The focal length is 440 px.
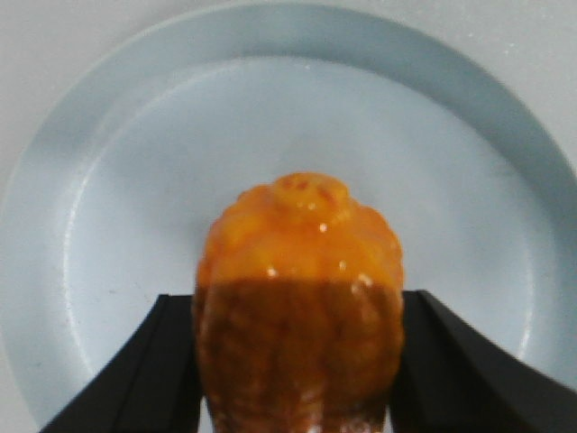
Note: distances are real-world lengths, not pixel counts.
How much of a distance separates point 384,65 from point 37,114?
116 mm

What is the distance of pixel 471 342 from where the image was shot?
0.284 feet

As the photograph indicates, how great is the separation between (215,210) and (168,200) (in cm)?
1.7

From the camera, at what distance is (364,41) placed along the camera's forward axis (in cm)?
13.1

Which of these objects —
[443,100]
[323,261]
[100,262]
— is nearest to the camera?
[323,261]

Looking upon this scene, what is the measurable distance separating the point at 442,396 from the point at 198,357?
0.151 feet

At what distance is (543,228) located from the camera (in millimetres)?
136

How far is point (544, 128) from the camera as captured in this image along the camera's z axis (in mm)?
128

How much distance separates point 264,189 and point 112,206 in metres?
0.084

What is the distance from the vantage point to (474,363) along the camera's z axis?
80 mm

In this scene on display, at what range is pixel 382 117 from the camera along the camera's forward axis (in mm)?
136

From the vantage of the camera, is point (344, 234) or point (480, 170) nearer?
point (344, 234)

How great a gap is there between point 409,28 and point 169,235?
3.97 inches

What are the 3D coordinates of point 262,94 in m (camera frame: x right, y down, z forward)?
(-0.007, -0.035, 0.140)

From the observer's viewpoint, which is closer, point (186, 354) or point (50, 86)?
point (186, 354)

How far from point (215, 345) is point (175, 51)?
89 millimetres

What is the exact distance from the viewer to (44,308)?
6.11 inches

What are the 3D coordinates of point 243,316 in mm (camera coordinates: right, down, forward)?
(-8, 20, 82)

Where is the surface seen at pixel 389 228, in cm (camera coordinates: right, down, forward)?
(3.1, 0.7, 13.1)

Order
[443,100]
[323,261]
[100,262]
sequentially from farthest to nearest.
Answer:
[100,262] → [443,100] → [323,261]

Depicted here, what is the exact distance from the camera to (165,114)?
0.474ft

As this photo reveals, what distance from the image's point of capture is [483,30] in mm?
128
